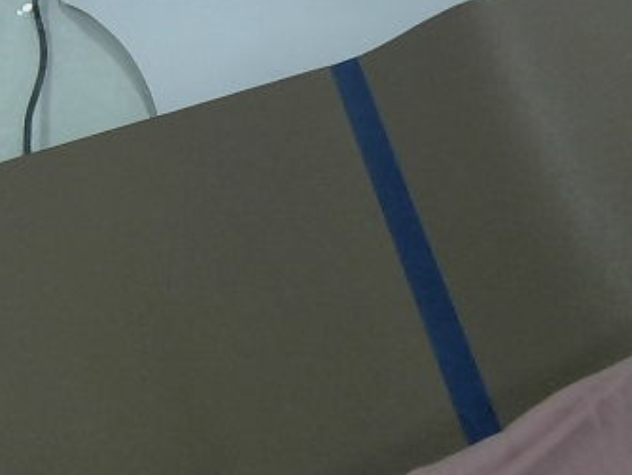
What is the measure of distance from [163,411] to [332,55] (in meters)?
0.239

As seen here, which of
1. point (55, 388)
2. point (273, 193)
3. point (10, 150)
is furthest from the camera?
point (10, 150)

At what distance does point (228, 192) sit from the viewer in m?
0.291

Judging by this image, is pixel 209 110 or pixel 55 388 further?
pixel 209 110

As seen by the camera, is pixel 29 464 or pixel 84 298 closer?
pixel 29 464

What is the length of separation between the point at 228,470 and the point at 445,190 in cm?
11.0

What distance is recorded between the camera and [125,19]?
46.8 cm

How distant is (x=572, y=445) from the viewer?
244mm

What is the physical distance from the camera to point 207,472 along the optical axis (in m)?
0.250

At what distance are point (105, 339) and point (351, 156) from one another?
0.100 metres

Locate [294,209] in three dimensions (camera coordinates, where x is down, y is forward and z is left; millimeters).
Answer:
(-9, 286, 7)

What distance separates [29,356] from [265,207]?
0.293 ft

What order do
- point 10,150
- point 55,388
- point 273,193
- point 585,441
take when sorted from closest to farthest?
point 585,441, point 55,388, point 273,193, point 10,150

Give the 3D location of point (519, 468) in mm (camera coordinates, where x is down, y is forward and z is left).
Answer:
(62, 240, -54)

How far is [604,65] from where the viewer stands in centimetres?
29.8

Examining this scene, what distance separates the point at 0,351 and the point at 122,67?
0.733ft

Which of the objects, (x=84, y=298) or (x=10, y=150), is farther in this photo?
(x=10, y=150)

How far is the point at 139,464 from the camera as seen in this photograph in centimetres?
25.3

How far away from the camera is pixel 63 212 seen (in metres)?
0.293

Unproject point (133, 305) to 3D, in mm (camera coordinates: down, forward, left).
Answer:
(22, 275, 58)

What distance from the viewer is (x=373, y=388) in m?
0.257

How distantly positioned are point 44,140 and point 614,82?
27.6 cm

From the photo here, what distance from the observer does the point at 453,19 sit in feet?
1.014
